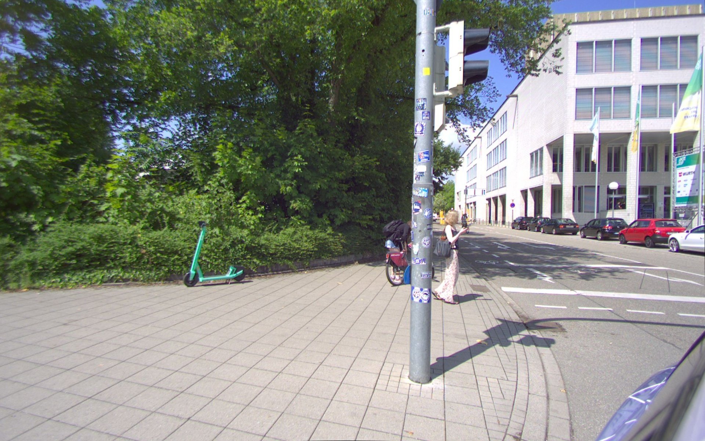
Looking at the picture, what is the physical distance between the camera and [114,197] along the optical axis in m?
7.72

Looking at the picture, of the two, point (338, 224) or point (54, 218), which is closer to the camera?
point (54, 218)

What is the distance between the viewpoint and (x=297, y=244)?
29.1 ft

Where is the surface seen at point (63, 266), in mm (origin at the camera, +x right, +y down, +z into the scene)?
(-4976, 840, 6372)

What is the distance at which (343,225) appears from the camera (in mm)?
10966

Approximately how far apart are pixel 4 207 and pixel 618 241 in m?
27.7

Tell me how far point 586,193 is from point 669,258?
2912 cm

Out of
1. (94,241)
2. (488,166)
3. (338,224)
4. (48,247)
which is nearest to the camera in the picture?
(48,247)

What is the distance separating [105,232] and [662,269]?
45.4ft

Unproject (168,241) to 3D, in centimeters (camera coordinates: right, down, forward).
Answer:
(-357, 48, 727)

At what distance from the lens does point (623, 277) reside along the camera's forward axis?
904cm

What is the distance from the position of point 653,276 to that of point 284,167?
9.75 metres

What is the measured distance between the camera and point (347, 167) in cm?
1068

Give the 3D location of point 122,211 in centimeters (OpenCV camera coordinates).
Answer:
(-446, -8, 720)

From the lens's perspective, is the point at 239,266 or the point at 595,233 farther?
the point at 595,233

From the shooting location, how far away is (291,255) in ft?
28.8

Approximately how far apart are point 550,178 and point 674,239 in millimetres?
23669

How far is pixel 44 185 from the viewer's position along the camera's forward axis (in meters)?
7.41

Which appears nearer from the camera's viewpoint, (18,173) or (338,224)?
(18,173)

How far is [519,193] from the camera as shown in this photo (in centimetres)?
5006

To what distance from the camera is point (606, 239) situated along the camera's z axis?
24.4 meters

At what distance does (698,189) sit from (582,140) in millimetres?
18781

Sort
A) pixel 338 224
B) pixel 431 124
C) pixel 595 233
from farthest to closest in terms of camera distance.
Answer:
pixel 595 233, pixel 338 224, pixel 431 124
